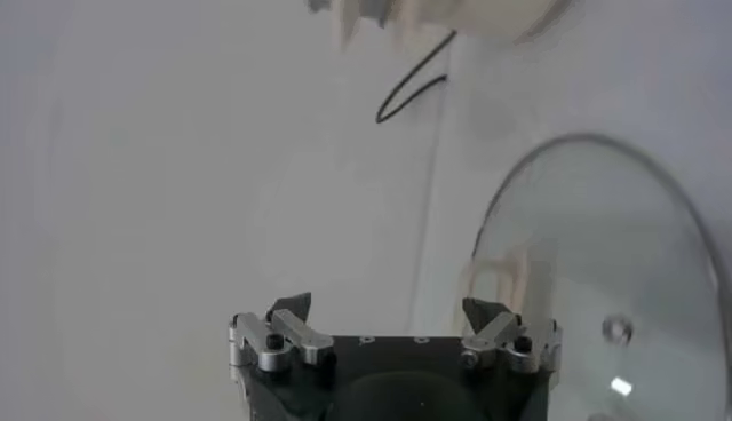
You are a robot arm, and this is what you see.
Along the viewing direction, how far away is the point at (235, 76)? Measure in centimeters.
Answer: 60.3 cm
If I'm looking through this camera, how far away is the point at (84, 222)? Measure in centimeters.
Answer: 59.1 cm
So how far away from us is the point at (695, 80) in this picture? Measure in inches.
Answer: 7.6 in
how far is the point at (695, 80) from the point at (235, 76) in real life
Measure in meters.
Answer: 0.582 m
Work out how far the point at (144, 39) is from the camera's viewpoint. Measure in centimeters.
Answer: 58.7 cm
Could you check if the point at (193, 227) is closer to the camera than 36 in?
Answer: yes
